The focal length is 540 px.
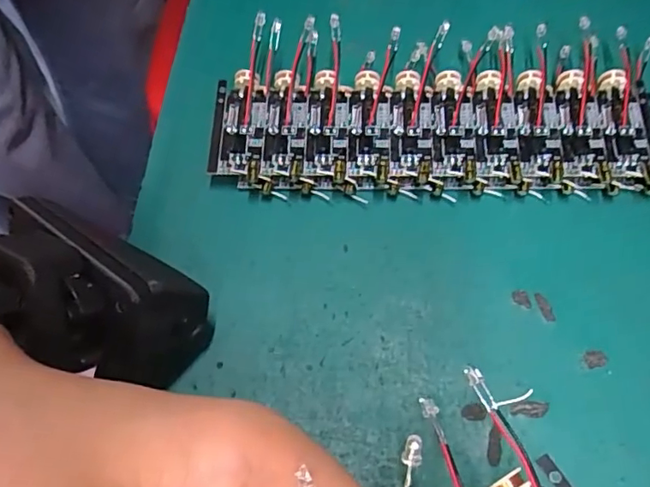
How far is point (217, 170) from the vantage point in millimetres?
201

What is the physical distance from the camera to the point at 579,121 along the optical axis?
203mm

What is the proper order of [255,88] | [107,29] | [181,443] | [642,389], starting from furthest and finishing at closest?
[107,29], [255,88], [642,389], [181,443]

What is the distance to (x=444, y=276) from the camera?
0.628ft

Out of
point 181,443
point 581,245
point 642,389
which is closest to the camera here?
point 181,443

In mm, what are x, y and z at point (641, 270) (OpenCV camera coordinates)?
(112, 10, 189)

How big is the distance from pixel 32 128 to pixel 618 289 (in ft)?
1.953

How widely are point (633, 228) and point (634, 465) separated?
82 mm

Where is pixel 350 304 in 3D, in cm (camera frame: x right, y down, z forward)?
(0.9, 2.1, 18.8)

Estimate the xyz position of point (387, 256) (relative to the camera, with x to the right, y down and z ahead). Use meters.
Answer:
(0.023, 0.005, 0.195)

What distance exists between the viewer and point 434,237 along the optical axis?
19.8cm

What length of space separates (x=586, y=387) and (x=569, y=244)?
5.1 cm

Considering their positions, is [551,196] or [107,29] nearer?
[551,196]

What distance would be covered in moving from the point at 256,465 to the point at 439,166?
12.5 centimetres

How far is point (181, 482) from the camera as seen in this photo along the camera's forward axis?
0.108m

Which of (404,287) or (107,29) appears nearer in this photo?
(404,287)

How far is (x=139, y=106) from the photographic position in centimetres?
76.2

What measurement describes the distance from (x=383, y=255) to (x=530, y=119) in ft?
0.253

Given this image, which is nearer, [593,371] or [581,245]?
[593,371]

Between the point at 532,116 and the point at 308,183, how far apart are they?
0.290 ft

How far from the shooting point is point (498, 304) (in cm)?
18.5

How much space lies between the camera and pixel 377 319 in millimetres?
184

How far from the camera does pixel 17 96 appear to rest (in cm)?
55.7
